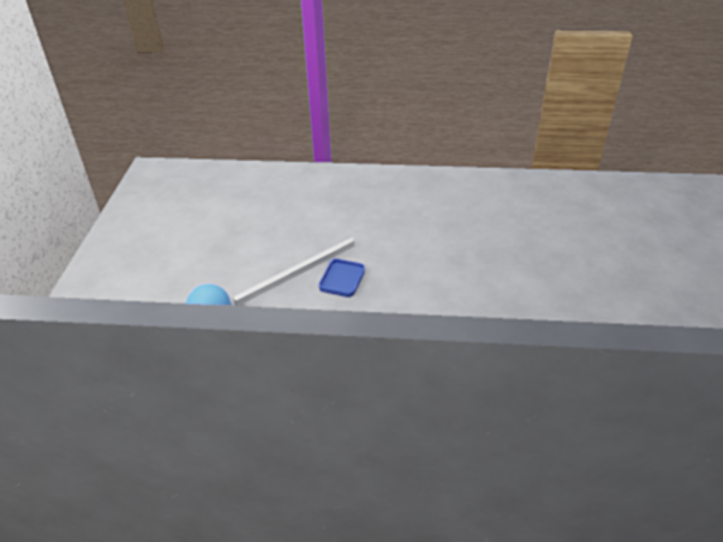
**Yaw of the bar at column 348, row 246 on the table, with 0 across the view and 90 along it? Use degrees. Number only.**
38

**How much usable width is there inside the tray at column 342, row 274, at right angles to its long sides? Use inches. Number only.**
2.1

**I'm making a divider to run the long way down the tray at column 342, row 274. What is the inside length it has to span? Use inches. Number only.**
2.7

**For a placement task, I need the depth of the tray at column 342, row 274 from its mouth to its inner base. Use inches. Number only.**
0.3

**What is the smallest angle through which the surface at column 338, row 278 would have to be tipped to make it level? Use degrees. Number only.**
0

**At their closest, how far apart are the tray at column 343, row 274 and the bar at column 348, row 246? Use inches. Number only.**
0.5

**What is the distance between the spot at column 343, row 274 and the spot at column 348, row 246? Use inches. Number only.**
2.6

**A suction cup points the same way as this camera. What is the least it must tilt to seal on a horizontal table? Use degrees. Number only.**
48

